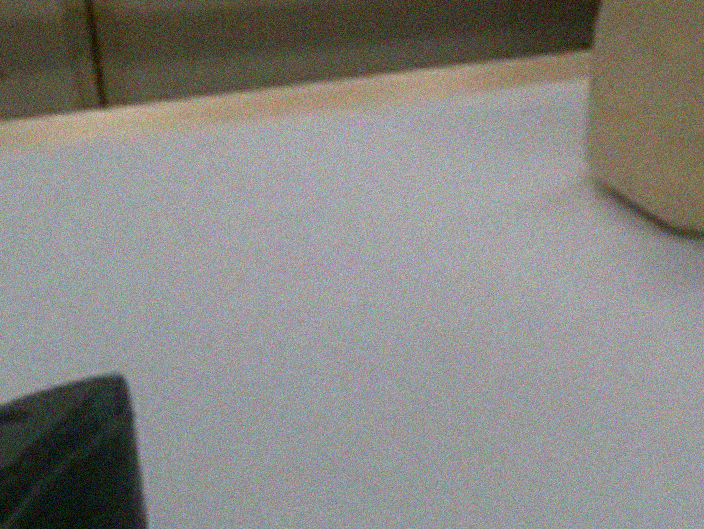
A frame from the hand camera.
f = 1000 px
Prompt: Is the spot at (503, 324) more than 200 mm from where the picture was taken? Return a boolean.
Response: true

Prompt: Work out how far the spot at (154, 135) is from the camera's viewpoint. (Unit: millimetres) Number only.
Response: 469

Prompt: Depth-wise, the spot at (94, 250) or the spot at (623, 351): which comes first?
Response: spot at (623, 351)

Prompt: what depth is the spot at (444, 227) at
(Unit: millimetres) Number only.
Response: 391

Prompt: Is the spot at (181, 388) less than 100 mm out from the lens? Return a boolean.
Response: false

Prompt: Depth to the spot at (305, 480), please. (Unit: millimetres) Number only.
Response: 262

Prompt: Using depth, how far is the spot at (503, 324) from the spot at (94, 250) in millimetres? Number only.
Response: 149

